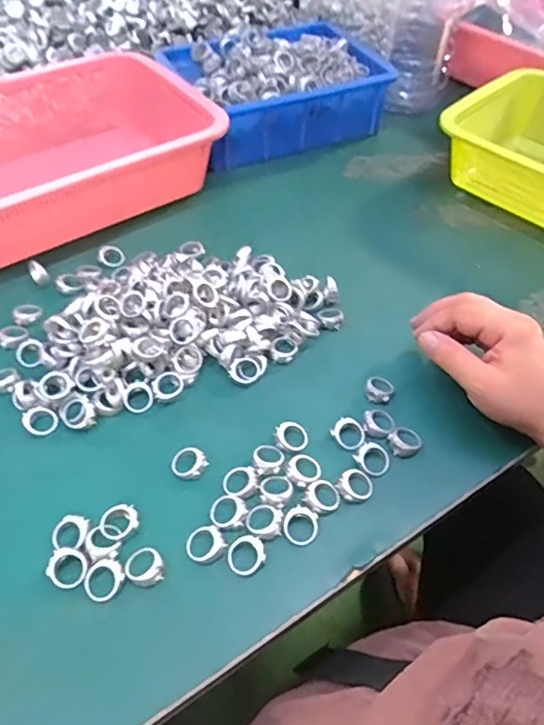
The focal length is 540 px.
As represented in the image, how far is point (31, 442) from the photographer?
1.250 ft

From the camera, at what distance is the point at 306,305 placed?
46.9cm

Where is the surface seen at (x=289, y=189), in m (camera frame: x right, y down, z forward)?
(0.019, -0.186, 0.580)

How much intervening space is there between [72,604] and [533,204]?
519 millimetres

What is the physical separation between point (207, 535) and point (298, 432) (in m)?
0.096

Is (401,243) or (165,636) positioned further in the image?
(401,243)

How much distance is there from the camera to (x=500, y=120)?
625 mm

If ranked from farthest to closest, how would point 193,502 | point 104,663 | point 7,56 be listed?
point 7,56 → point 193,502 → point 104,663

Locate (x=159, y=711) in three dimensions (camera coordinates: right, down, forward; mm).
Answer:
(-59, 183, 283)

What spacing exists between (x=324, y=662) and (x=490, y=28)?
0.743 meters

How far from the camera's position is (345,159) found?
0.620 metres

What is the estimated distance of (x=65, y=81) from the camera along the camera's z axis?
0.636 meters

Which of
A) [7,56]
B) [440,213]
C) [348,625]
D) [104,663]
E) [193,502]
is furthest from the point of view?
[348,625]

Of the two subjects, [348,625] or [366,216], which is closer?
[366,216]

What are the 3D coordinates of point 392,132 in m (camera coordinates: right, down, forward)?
(0.149, -0.284, 0.667)

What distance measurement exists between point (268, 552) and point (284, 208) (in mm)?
362

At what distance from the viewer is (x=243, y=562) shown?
0.326m

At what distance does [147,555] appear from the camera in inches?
12.79

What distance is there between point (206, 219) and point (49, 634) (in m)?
0.397

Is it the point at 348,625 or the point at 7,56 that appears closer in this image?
the point at 7,56

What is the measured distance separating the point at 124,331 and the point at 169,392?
0.197ft

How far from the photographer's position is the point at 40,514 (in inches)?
13.82

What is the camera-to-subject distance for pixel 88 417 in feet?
1.256
